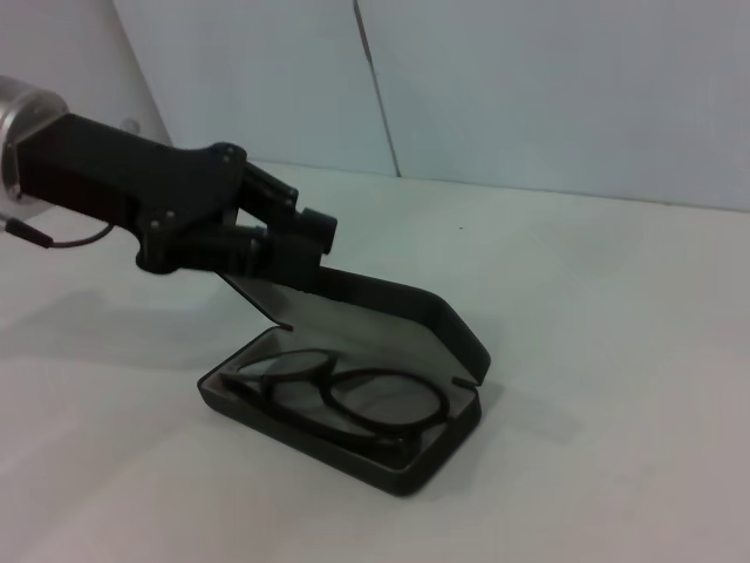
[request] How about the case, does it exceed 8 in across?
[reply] no
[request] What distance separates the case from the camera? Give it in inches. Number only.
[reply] 13.9
